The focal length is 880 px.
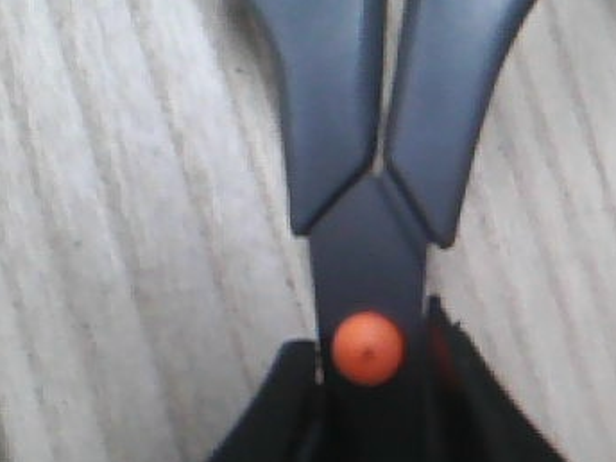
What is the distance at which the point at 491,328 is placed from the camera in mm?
161

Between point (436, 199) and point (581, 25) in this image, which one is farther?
point (581, 25)

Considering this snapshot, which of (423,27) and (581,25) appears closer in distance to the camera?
(423,27)

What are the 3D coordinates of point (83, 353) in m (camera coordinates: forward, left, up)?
(0.146, 0.036, -0.019)

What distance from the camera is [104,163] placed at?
150 mm

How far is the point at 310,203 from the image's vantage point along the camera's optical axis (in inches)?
4.01

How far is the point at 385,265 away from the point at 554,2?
0.093m

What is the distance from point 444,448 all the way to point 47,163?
84mm

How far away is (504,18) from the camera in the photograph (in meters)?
0.095

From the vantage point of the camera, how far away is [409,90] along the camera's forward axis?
9.8cm

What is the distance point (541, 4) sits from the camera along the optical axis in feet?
0.560

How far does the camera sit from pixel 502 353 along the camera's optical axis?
16.2 centimetres

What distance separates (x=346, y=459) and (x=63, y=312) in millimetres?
60

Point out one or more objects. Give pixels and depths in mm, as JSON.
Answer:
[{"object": "orange pivot", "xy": [369, 348], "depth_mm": 102}, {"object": "pale wood-grain drawer floor", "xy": [63, 201], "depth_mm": 148}, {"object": "scissors", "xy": [337, 51], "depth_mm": 99}]

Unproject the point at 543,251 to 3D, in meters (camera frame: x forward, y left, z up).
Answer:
(0.165, -0.044, -0.004)

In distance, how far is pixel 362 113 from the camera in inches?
3.91

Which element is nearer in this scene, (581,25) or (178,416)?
(178,416)

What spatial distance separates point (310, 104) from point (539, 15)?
0.088 m
